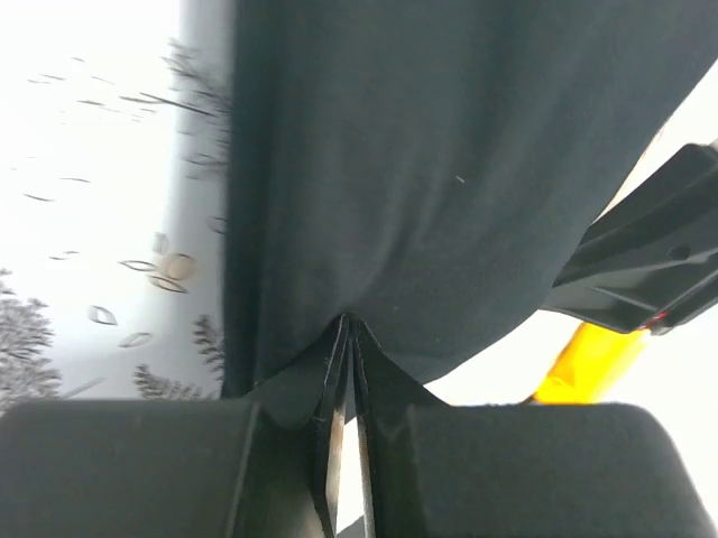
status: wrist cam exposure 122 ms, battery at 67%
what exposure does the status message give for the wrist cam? the wrist cam exposure is 122 ms.
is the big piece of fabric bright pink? no, it's dark
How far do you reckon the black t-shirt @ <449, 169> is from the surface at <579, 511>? Around 128 mm
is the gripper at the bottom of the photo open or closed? it's closed, with the fingertips together at the dark fabric.
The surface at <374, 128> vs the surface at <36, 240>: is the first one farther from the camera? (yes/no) Yes
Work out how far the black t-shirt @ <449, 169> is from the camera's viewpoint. Around 145 mm
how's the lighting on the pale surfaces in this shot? very bright, washed out in places
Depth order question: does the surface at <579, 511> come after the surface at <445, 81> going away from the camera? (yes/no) No
